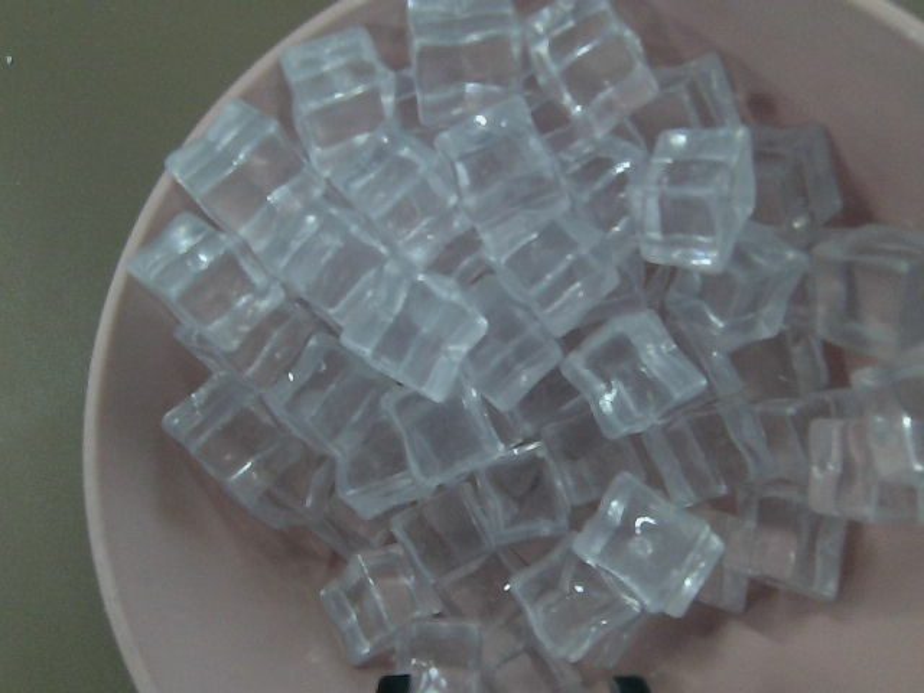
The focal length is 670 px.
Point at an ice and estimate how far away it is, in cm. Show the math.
Position in the image: (690, 201)
Endpoints: (688, 130), (697, 270)
Size in the image = √((697 − 688)² + (270 − 130)²) = 140 px
Real size ≈ 3.2 cm
Depth = focal length × real size / size in the image = 670 × 3.2 / 140 = 15.3 cm
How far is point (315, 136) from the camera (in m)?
0.157
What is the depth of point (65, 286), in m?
0.279
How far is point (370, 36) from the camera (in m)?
0.158
